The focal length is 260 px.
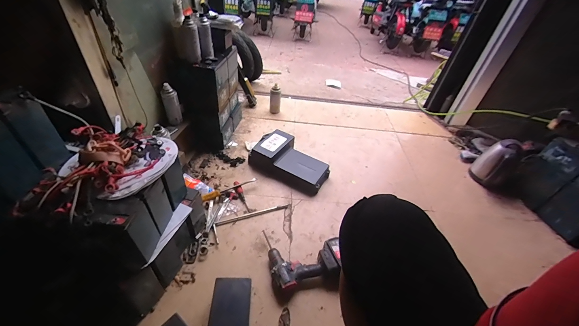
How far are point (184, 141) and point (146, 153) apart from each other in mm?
493

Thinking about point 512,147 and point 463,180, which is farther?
point 463,180

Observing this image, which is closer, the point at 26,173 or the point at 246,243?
the point at 26,173

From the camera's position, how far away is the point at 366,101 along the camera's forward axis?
1.82m

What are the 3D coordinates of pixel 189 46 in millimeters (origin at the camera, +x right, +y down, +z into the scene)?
(-386, -451, 988)

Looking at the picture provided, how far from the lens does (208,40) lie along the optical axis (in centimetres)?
103.1

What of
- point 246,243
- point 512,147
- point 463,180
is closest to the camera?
point 246,243

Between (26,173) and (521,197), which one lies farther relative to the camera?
(521,197)

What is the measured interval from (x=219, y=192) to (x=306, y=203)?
1.166 feet

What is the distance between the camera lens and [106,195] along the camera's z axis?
55.8cm

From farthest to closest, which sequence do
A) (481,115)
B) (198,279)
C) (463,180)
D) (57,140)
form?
(481,115)
(463,180)
(198,279)
(57,140)

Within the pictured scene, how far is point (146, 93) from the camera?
0.92m

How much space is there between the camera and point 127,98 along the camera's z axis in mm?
850

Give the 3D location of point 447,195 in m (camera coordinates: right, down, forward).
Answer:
(0.714, 0.149, 1.157)

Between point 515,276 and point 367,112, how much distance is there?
3.551ft

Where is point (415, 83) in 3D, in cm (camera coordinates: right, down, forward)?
(123.0, -77.8, 249.3)

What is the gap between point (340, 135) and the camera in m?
1.47

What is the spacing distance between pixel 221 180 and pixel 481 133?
57.30 inches

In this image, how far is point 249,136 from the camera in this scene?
52.47 inches

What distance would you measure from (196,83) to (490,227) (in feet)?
4.44

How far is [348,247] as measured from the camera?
1.462 ft

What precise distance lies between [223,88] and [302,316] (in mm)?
945

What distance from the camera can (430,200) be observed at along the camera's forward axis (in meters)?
1.14
